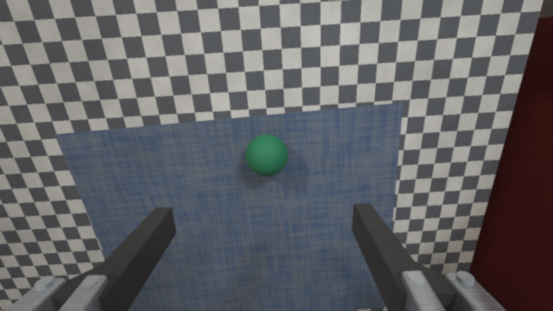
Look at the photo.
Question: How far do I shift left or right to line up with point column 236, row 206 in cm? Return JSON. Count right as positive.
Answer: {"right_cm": -3.9}

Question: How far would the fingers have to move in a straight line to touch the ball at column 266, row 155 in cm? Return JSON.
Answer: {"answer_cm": 9.6}

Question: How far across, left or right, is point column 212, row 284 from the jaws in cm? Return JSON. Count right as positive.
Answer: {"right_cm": -7.6}

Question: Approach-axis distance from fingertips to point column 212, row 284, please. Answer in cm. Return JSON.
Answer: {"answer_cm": 13.9}

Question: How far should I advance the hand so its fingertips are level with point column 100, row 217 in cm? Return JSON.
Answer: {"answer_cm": 13.2}

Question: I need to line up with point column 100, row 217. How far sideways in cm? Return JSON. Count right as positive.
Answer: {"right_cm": -19.0}

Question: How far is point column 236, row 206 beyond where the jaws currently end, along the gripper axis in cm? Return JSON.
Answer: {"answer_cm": 13.6}

